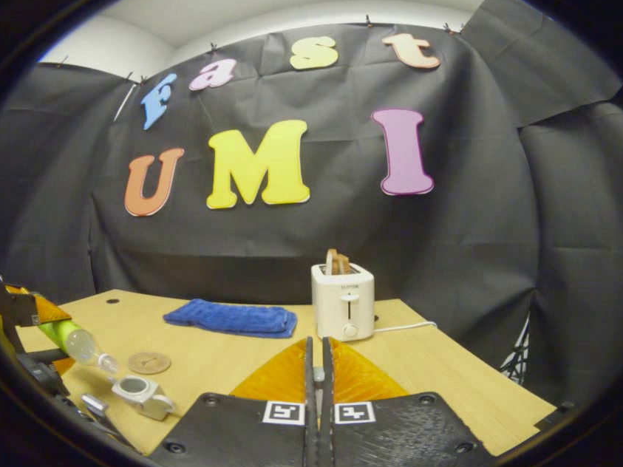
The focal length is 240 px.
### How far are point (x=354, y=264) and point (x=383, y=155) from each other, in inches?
14.2 inches or so.

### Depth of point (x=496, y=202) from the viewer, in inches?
The camera is 20.5 inches from point (x=496, y=202).

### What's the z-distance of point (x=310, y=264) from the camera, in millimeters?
Roughly 695 millimeters from the viewpoint.

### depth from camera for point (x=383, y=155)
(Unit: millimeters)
I'd say 628 millimeters.

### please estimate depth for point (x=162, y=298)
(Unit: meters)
Looks like 0.744 meters.

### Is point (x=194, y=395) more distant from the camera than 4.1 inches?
yes

